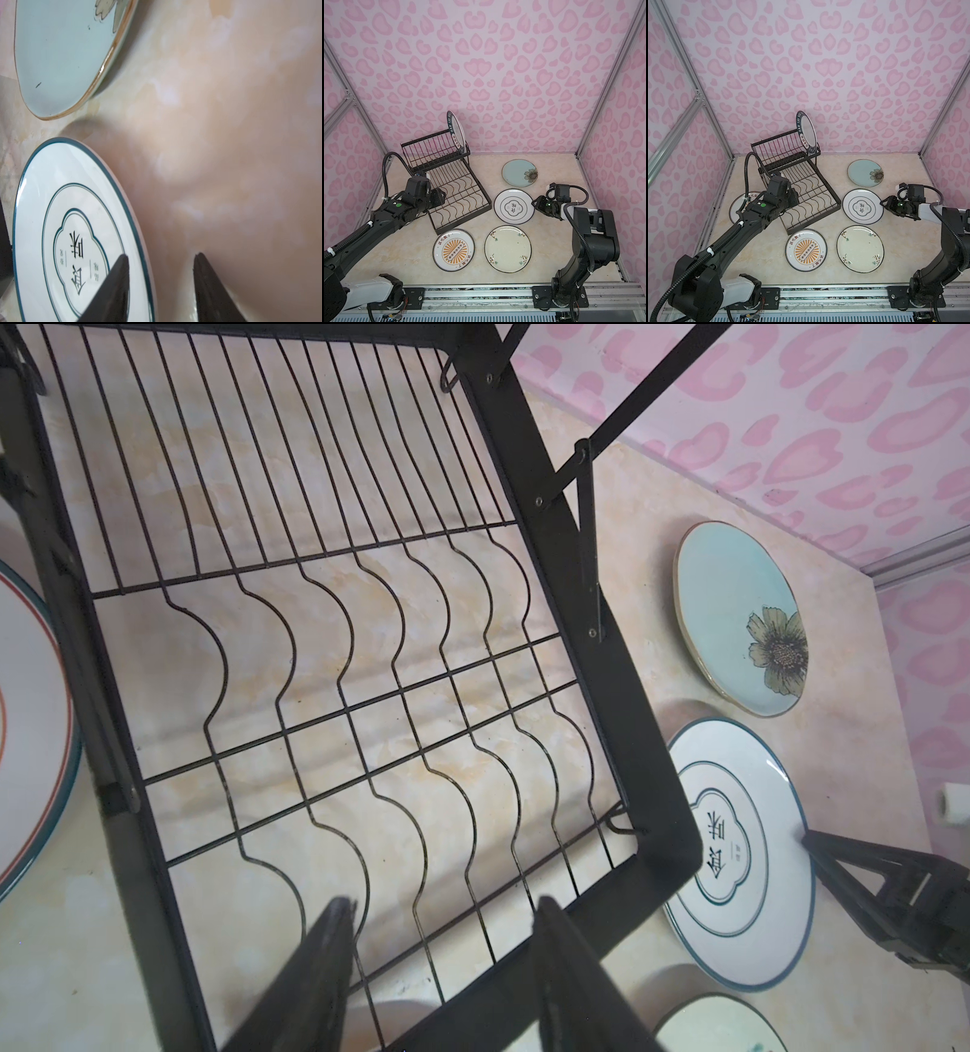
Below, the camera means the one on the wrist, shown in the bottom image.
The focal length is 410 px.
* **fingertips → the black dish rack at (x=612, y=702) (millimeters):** 230
